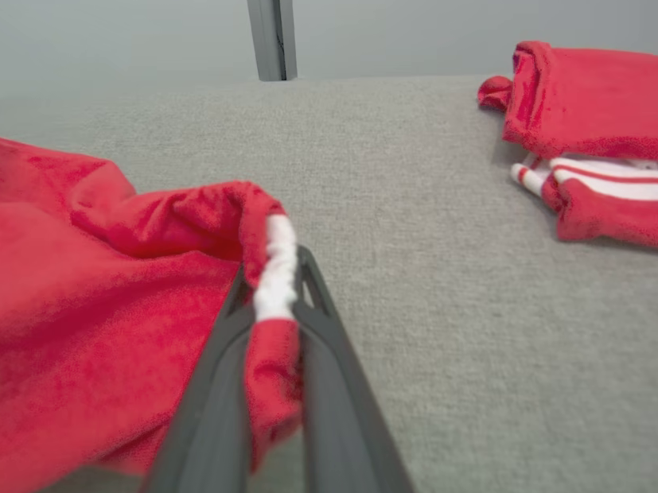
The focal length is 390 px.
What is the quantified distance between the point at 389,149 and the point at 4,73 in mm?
779

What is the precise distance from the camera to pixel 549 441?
0.123m

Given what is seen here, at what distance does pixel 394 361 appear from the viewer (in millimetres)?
138

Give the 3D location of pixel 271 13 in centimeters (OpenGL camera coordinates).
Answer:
(-8.3, 34.1, -55.1)

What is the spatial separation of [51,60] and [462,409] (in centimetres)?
79.5

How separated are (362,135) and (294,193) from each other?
7.1 cm

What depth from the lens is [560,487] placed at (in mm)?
115

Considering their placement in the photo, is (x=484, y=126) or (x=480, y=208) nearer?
(x=480, y=208)

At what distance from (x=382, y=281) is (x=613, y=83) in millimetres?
194

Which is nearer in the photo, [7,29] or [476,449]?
[476,449]

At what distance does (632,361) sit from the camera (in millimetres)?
140

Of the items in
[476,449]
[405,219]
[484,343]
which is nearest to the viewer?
[476,449]

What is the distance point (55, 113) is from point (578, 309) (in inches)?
14.62

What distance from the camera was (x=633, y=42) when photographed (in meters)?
0.538

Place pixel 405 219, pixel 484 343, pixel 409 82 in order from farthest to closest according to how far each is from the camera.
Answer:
pixel 409 82 → pixel 405 219 → pixel 484 343

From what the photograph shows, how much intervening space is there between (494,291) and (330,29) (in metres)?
0.519

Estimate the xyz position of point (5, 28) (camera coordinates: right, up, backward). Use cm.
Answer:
(-53.8, 36.6, -56.6)

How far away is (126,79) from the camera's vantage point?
2.033ft

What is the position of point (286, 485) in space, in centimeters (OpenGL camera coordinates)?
(-1.2, -6.6, -10.9)

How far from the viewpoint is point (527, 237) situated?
0.179 m

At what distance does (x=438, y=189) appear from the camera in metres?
0.203

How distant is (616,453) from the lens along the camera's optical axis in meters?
0.121

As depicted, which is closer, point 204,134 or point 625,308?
point 625,308
